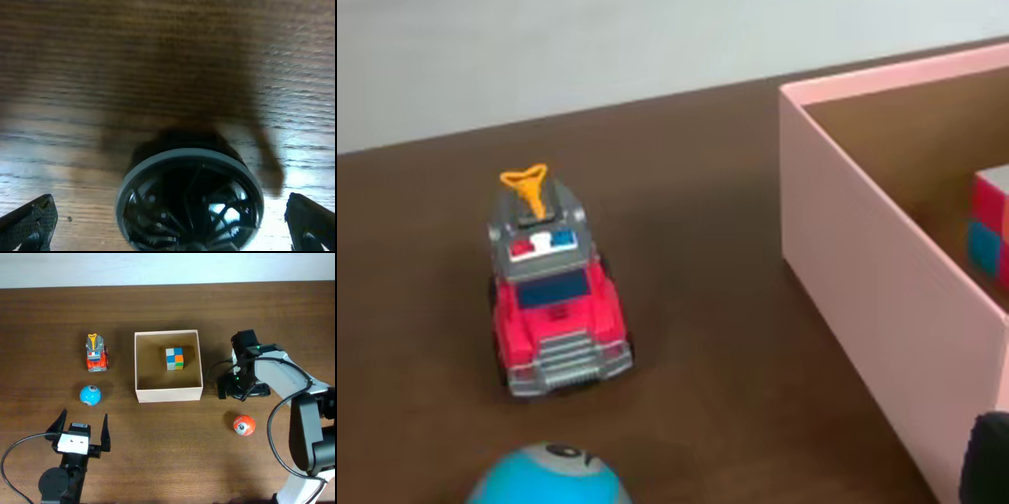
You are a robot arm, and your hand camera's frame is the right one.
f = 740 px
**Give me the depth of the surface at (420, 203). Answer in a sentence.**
The range from the camera to the surface at (420, 203) is 51.7 centimetres.

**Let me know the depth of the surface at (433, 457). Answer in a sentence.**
The surface at (433, 457) lies at roughly 32.6 centimetres from the camera.

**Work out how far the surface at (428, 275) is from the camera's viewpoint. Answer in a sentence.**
The estimated depth of the surface at (428, 275) from the camera is 44.3 centimetres.

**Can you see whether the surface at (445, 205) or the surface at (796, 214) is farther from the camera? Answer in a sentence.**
Given the surface at (445, 205) and the surface at (796, 214), the farther one from the lens is the surface at (445, 205).

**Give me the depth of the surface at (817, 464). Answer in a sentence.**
From where the picture was taken, the surface at (817, 464) is about 30.9 centimetres away.

